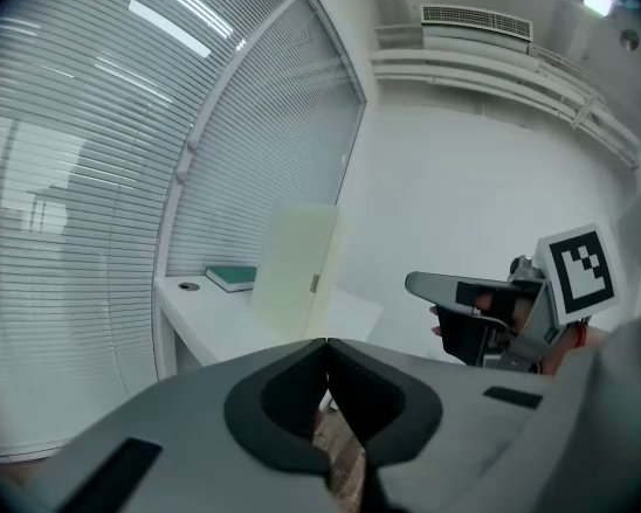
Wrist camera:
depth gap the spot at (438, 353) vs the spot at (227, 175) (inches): 22.1
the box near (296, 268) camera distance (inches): 15.5
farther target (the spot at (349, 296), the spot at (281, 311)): spot at (349, 296)
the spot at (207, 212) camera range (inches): 23.5
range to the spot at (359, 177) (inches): 57.9
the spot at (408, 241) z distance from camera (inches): 52.6
